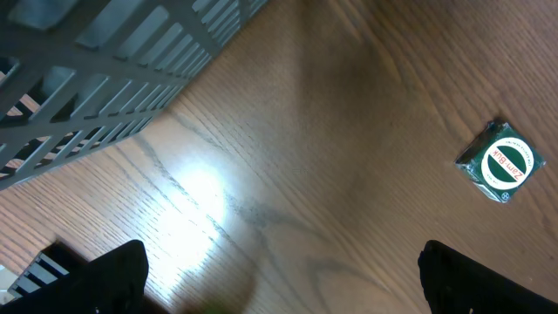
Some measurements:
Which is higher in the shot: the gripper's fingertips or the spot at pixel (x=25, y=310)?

the gripper's fingertips

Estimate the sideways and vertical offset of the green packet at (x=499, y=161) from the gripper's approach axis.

23.5 cm to the right, 6.4 cm down

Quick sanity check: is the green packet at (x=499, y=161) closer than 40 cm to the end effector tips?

yes

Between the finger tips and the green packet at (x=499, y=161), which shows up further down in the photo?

the finger tips

